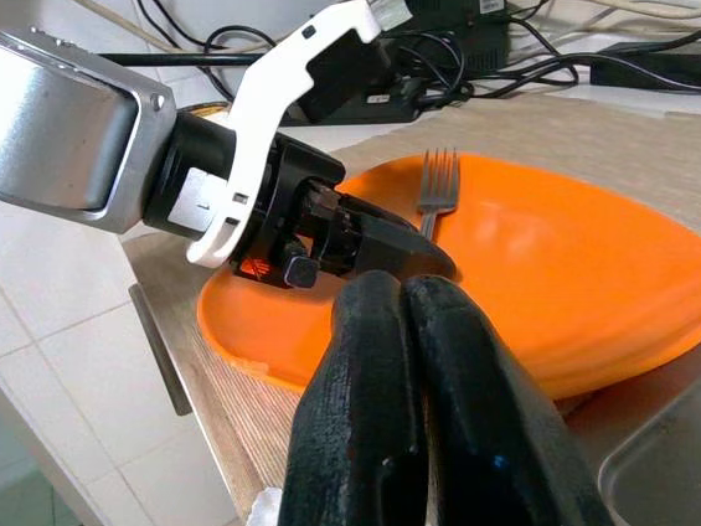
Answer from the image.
- the point at (20, 263) depth (from camera): 70 centimetres
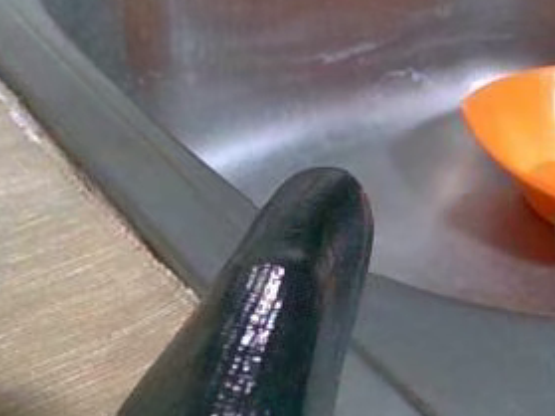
- the point at (168, 225) depth (from camera): 22 centimetres
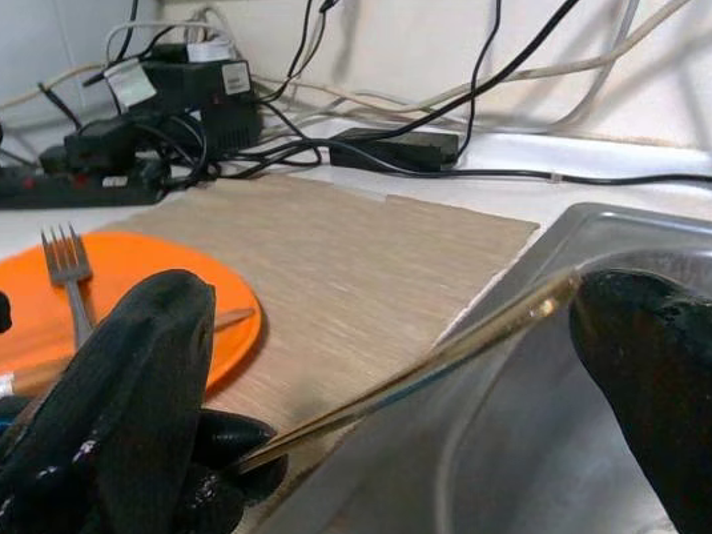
- the point at (363, 338) depth (from camera): 29 centimetres
